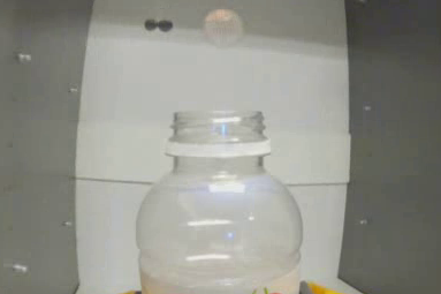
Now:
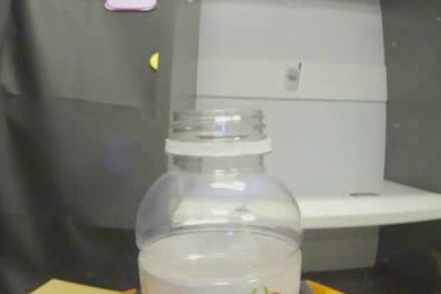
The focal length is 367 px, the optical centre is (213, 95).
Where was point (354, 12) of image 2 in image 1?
[310, 55]
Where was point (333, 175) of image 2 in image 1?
hidden
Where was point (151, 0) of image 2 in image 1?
hidden
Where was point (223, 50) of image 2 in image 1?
[114, 110]
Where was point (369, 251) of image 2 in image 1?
out of view
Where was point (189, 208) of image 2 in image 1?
moved
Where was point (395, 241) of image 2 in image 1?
out of view
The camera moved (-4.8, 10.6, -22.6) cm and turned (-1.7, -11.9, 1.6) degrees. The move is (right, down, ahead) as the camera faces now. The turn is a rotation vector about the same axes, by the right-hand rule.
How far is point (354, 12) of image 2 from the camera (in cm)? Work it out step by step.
Match in image 1: (310, 55)
Lens distortion: too large to triangulate
Estimated depth ≈ 69.9 cm
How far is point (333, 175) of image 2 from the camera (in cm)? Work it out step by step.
Match in image 1: hidden, so can't triangulate
Estimated depth ≈ 65.2 cm
